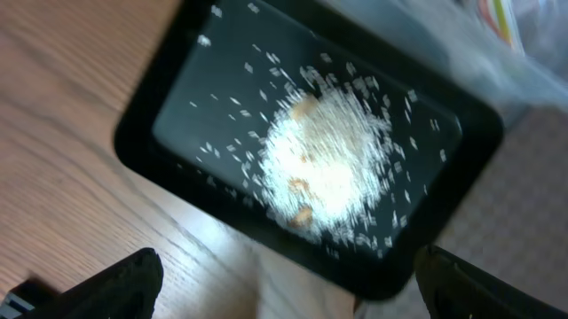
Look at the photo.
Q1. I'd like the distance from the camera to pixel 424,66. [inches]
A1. 8.6 inches

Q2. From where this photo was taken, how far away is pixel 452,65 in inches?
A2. 9.3 inches

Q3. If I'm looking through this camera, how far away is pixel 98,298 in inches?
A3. 2.6 inches

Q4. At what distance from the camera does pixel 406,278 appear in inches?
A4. 9.4 inches

